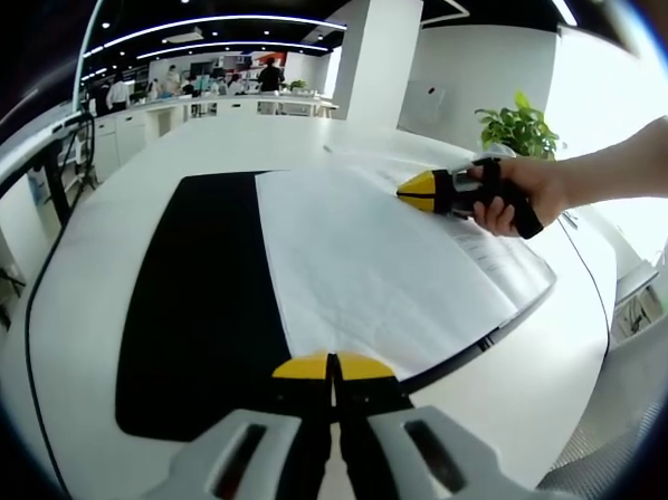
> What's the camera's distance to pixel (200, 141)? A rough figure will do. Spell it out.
forty-four centimetres
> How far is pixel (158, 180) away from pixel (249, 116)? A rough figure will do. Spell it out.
sixty-seven centimetres
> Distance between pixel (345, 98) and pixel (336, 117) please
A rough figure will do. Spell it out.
thirty-one centimetres
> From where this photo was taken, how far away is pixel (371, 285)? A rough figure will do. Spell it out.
seventeen centimetres
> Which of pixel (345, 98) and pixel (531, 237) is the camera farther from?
pixel (345, 98)
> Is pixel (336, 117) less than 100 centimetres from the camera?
no
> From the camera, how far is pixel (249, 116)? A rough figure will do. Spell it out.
seventy-eight centimetres
